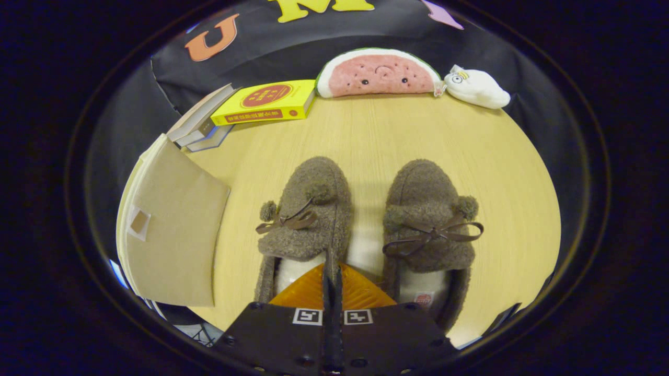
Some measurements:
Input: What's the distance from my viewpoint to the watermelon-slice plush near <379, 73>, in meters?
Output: 0.272 m.
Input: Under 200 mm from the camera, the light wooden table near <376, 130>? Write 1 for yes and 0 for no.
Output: 0
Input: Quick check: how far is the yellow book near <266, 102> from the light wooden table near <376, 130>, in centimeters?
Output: 25.9 cm.
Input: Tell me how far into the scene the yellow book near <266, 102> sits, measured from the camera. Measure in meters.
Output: 0.307 m.
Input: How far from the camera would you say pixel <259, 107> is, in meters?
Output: 0.296 m.
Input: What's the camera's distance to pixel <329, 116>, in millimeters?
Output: 321 mm.
